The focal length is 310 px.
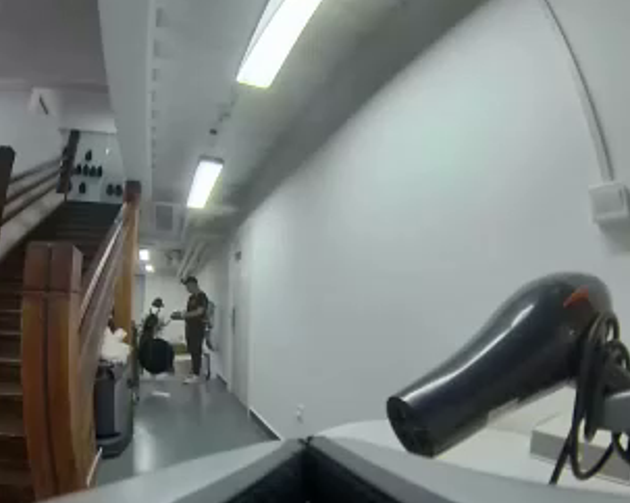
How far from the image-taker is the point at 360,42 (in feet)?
5.454

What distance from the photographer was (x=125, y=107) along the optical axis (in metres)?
1.740

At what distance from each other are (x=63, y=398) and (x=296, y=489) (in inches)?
41.92

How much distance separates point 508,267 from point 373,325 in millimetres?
674

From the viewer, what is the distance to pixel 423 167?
3.930 ft

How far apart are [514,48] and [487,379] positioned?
112.1 cm

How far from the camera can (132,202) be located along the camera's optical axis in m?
2.706

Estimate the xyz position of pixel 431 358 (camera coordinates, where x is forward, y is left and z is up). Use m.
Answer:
(1.052, -0.423, -0.376)

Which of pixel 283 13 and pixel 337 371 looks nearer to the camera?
pixel 283 13

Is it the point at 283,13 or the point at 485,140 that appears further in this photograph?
the point at 283,13

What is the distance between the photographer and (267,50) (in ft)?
4.200

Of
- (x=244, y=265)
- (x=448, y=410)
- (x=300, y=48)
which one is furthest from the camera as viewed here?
(x=244, y=265)

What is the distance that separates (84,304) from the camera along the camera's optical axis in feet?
3.878

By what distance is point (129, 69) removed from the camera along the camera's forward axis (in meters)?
1.438

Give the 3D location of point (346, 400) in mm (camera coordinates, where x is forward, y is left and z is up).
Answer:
(1475, -167, -750)

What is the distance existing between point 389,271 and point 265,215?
183.0 centimetres

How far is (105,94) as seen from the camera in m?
3.502

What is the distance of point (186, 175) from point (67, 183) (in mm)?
2418

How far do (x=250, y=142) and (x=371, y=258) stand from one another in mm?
1801

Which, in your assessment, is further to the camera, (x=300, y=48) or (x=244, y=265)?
(x=244, y=265)

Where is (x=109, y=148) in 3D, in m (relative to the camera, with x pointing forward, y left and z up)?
(4.566, 3.386, 1.808)

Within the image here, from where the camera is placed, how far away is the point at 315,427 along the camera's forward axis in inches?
66.96

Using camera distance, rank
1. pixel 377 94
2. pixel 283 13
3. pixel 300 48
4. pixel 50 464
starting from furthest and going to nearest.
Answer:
pixel 300 48 > pixel 377 94 > pixel 283 13 > pixel 50 464
